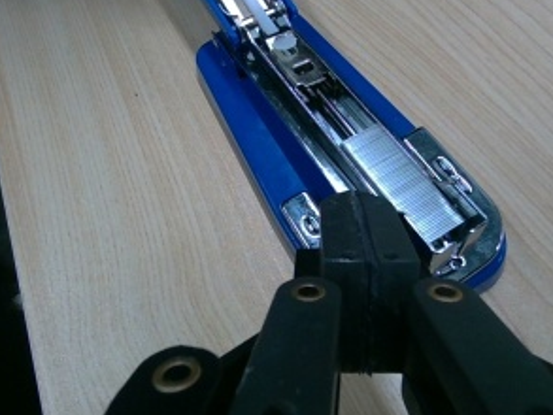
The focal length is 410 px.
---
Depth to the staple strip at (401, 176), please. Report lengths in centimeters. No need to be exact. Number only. 10
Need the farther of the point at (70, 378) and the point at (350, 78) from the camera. point at (350, 78)
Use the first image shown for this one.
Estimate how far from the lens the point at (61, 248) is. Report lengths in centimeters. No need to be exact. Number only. 14
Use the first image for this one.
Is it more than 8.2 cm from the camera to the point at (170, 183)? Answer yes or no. Yes
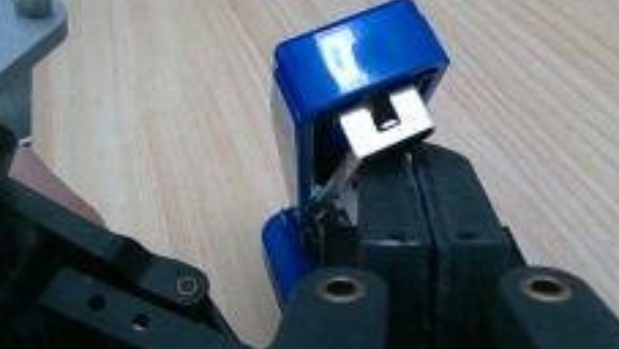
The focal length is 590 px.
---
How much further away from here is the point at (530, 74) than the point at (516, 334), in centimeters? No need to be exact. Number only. 19
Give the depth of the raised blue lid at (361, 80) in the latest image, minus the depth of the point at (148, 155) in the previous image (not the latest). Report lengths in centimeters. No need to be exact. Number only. -6
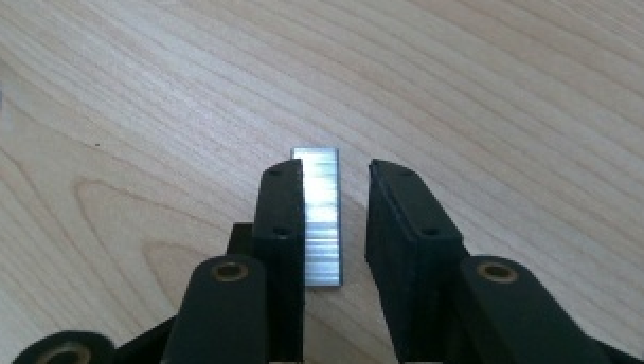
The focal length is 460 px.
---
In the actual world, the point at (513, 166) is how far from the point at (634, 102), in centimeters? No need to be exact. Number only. 4
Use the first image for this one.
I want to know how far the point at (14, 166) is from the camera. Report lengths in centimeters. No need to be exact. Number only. 16
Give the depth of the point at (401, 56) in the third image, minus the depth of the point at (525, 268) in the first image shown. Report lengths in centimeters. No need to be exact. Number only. 2
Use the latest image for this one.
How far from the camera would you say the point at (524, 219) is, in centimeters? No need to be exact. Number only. 12
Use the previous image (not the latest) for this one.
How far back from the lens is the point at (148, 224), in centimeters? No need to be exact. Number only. 24
